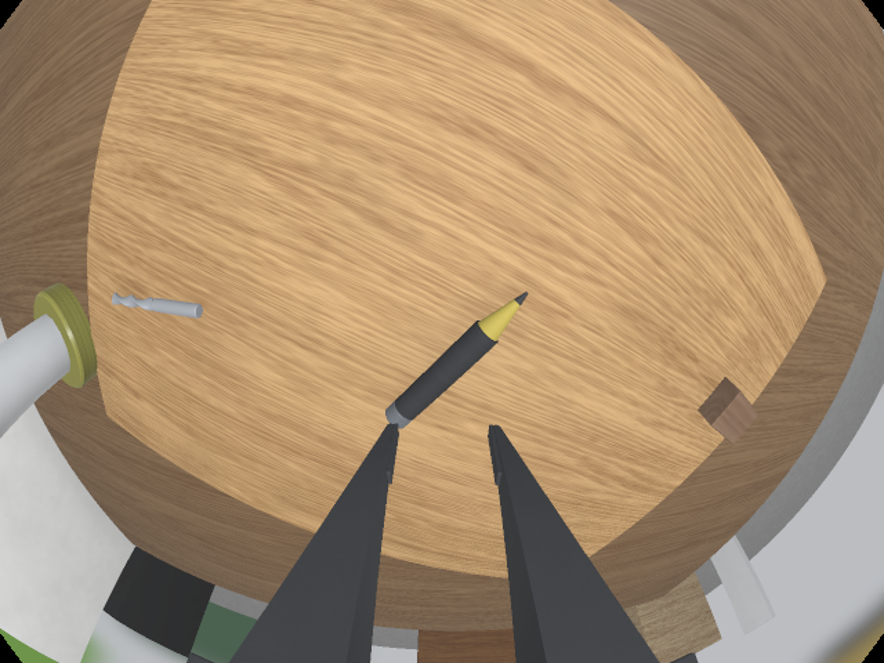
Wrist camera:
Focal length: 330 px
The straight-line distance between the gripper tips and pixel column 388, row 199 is 4in.
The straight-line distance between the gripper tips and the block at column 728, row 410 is 7in.
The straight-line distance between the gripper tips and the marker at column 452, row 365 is 1in.
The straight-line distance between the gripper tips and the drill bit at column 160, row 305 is 7in.
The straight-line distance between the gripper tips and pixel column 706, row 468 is 10in.
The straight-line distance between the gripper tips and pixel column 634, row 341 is 4in.
